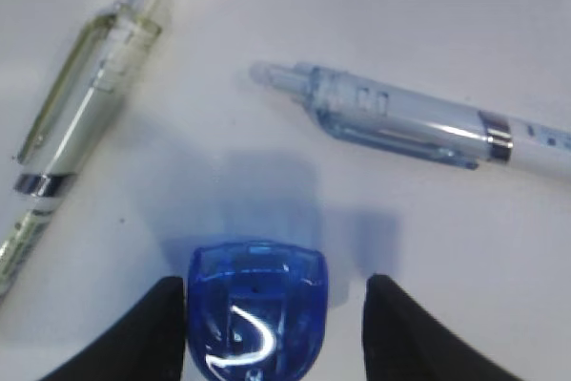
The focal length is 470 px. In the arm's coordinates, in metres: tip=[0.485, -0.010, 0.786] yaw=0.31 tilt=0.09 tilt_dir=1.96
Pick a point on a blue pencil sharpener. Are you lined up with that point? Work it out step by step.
Blue pencil sharpener: pixel (255, 314)
Going straight down, the gripper lands at: (275, 309)
Gap right in the picture ≈ -0.006 m
Gap up in the picture ≈ -0.001 m
Picture right, in the arm's axes = (cos(yaw), sin(yaw)) = (cos(0.31), sin(0.31)) = (0.952, 0.305)
Picture up, in the arm's axes = (-sin(yaw), cos(yaw)) = (-0.305, 0.952)
Move = gap right × picture right + gap up × picture up = -0.006 × (0.952, 0.305) + (-0.001) × (-0.305, 0.952) = (-0.005, -0.003) m
Goal = tip + move = (0.485, -0.010) + (-0.005, -0.003) = (0.480, -0.013) m
Distance to move = √((-0.005)² + (-0.003)²) = 0.006 m
Lined up (within 0.02 m)? 0.006 < 0.02, so yes
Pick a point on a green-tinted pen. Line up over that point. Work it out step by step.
Green-tinted pen: pixel (65, 136)
Going straight down, the gripper lands at: (275, 309)
Gap right in the picture ≈ -0.051 m
Gap up in the picture ≈ 0.043 m
Picture right, in the arm's axes = (cos(yaw), sin(yaw)) = (cos(0.31), sin(0.31)) = (0.952, 0.305)
Picture up, in the arm's axes = (-sin(yaw), cos(yaw)) = (-0.305, 0.952)
Move = gap right × picture right + gap up × picture up = -0.051 × (0.952, 0.305) + 0.043 × (-0.305, 0.952) = (-0.062, 0.025) m
Goal = tip + move = (0.485, -0.010) + (-0.062, 0.025) = (0.423, 0.015) m
Distance to move = √((-0.062)² + 0.025²) = 0.067 m
Already lined up (within 0.02 m)? 0.067 ≥ 0.02, so no
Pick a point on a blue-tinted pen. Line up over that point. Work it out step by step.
Blue-tinted pen: pixel (410, 130)
Going straight down, the gripper lands at: (275, 309)
Gap right in the picture ≈ 0.031 m
Gap up in the picture ≈ 0.046 m
Picture right, in the arm's axes = (cos(yaw), sin(yaw)) = (cos(0.31), sin(0.31)) = (0.952, 0.305)
Picture up, in the arm's axes = (-sin(yaw), cos(yaw)) = (-0.305, 0.952)
Move = gap right × picture right + gap up × picture up = 0.031 × (0.952, 0.305) + 0.046 × (-0.305, 0.952) = (0.015, 0.053) m
Goal = tip + move = (0.485, -0.010) + (0.015, 0.053) = (0.500, 0.043) m
Distance to move = √(0.015² + 0.053²) = 0.055 m
Already lined up (within 0.02 m)? 0.055 ≥ 0.02, so no
